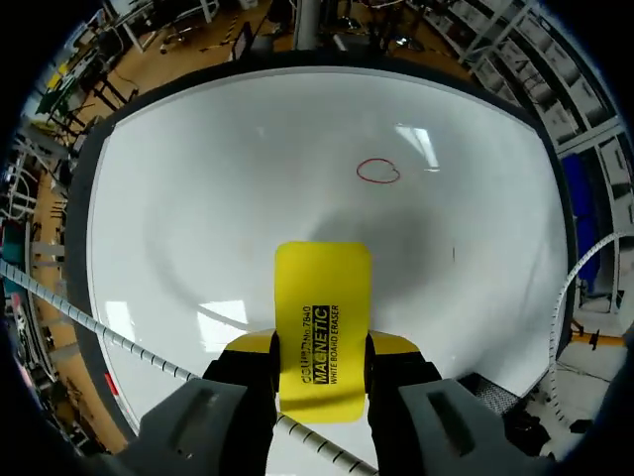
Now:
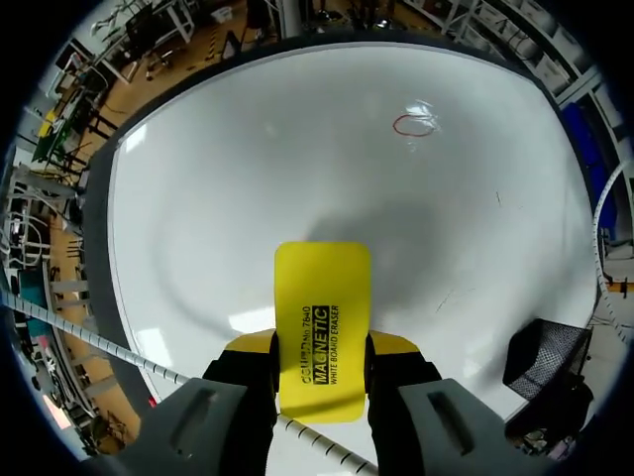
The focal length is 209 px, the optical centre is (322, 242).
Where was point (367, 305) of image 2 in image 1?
moved
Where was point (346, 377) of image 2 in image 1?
moved
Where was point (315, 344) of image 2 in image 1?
moved
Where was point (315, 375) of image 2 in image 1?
moved
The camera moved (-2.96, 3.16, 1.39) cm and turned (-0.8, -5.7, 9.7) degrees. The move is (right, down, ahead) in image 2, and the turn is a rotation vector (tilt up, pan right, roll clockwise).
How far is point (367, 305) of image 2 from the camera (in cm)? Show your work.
In image 1: it moved, so can't triangulate
Depth ~ 9.3 cm
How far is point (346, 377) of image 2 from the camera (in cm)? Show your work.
In image 1: it moved, so can't triangulate
Depth ~ 8.7 cm
